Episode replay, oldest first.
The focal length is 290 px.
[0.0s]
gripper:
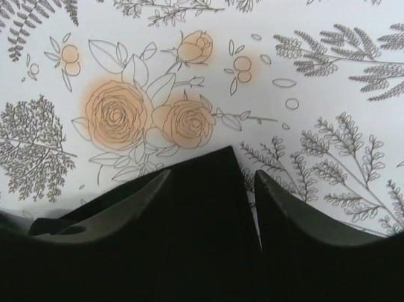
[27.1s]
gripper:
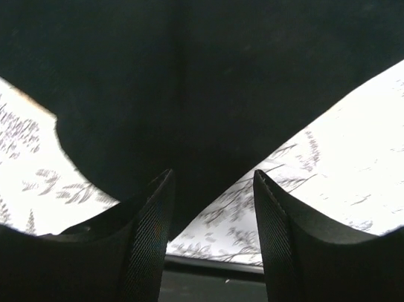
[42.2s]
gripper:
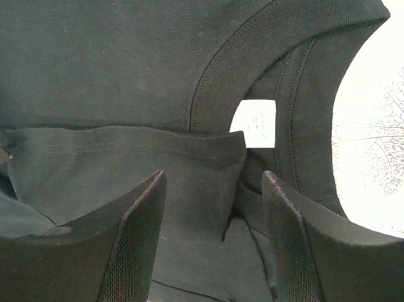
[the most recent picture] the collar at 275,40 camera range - 16cm
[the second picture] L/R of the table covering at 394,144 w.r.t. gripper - right
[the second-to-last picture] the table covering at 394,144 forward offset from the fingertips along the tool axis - 2cm
